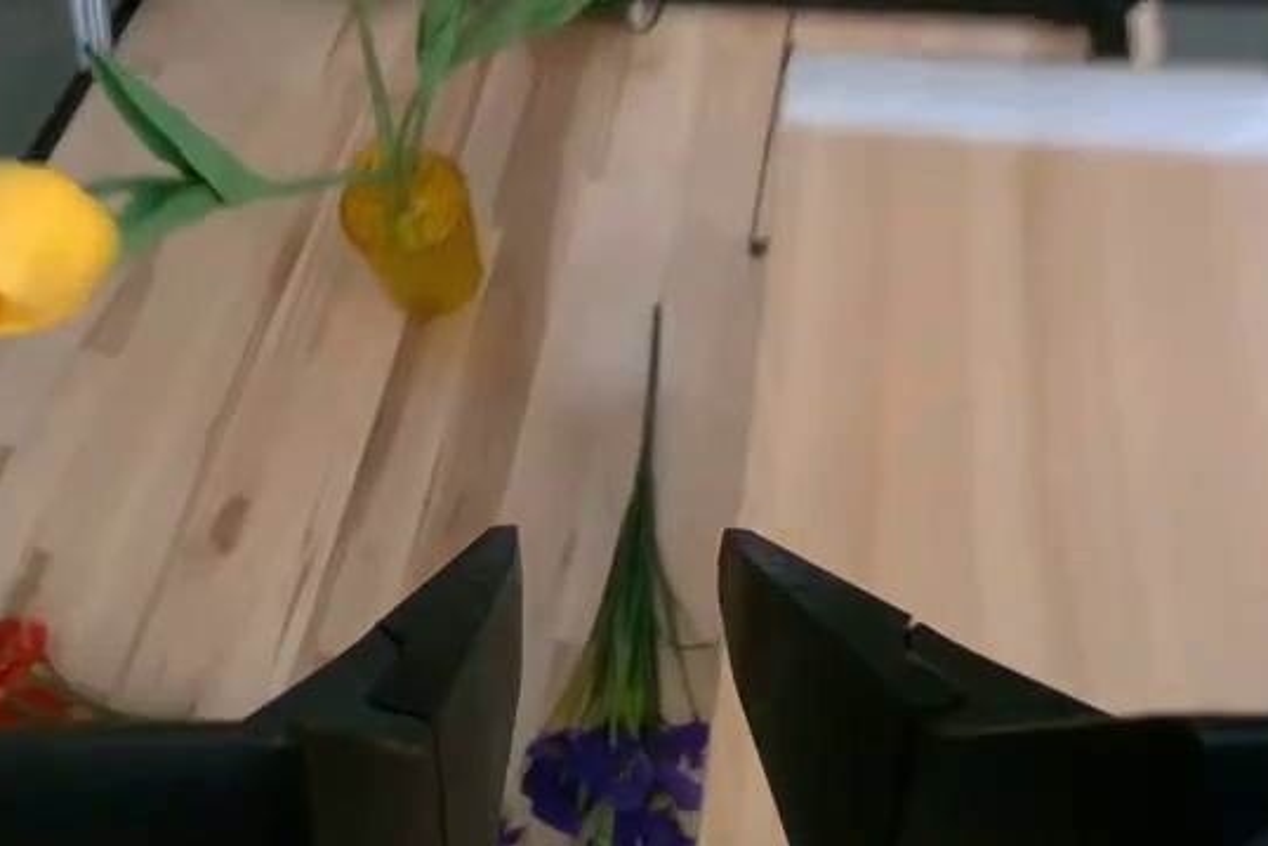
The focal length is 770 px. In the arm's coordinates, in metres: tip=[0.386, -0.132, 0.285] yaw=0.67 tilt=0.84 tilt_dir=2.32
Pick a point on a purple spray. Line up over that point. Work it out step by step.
Purple spray: pixel (613, 767)
Spot straight below the gripper: (633, 734)
Gap right in the image: about -0.008 m
Gap up in the image: about -0.014 m
Image right, in the arm's axes = (cos(yaw), sin(yaw)) = (cos(0.67), sin(0.67)) = (0.784, 0.621)
Image up, in the arm's axes = (-sin(yaw), cos(yaw)) = (-0.621, 0.784)
Move = gap right * image right + gap up * image up = -0.008 * (0.784, 0.621) + (-0.014) * (-0.621, 0.784) = (0.002, -0.016) m
Target = tip + move = (0.386, -0.132) + (0.002, -0.016) = (0.388, -0.148) m
Length of the move = sqrt(0.002^2 + (-0.016)^2) = 0.016 m
Lined up before moving (within 0.02 m)? 0.016 < 0.02, so yes
